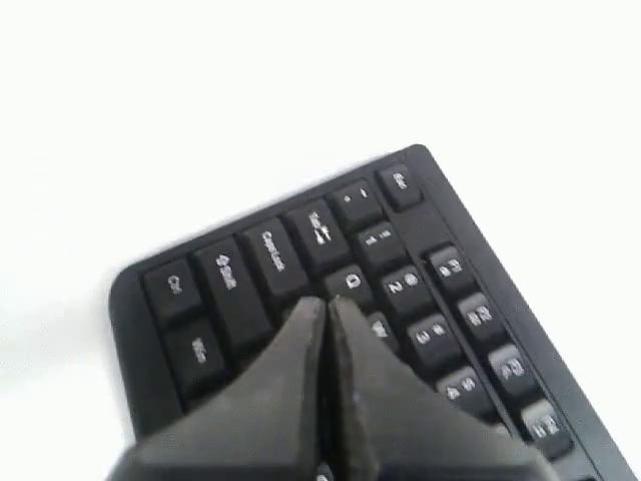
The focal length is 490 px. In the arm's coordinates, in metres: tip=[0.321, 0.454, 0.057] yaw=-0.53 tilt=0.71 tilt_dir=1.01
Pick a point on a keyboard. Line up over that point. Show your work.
Keyboard: at (384, 235)
Going straight down, the gripper lands at: (316, 373)
Gap right in the image ≈ 0.024 m
Gap up in the image ≈ 0.048 m
Image right, in the arm's axes = (cos(yaw), sin(yaw)) = (cos(-0.53), sin(-0.53)) = (0.863, -0.506)
Image up, in the arm's axes = (-sin(yaw), cos(yaw)) = (0.506, 0.863)
Move = gap right × image right + gap up × image up = 0.024 × (0.863, -0.506) + 0.048 × (0.506, 0.863) = (0.045, 0.029) m
Goal = tip + move = (0.321, 0.454) + (0.045, 0.029) = (0.366, 0.483) m
Distance to move = √(0.045² + 0.029²) = 0.054 m
Lined up already (within 0.02 m)? 0.054 ≥ 0.02, so no
